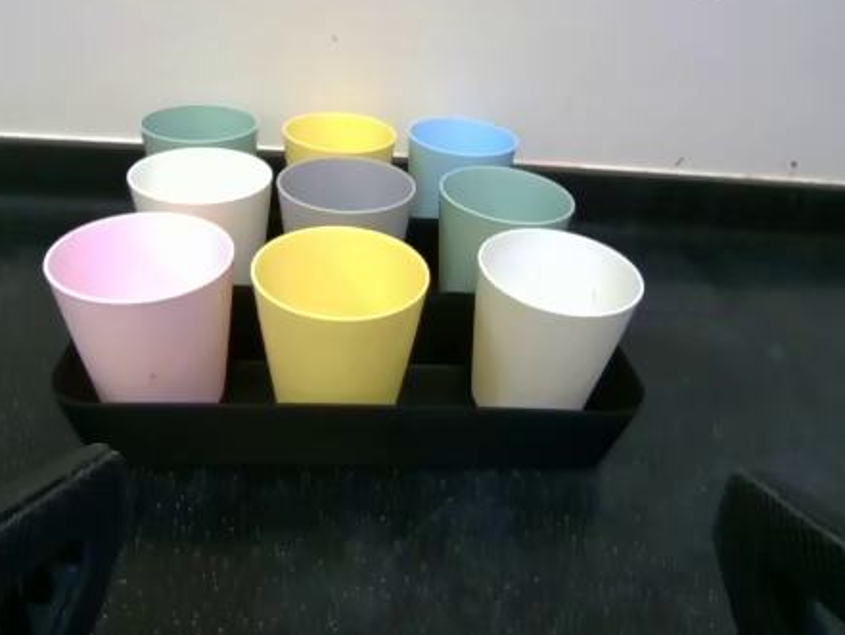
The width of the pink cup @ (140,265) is 6.3 centimeters.
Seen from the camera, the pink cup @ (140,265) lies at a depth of 27.9 centimeters.
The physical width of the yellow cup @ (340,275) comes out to 6.4 centimeters.
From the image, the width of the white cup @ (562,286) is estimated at 6.2 centimeters.
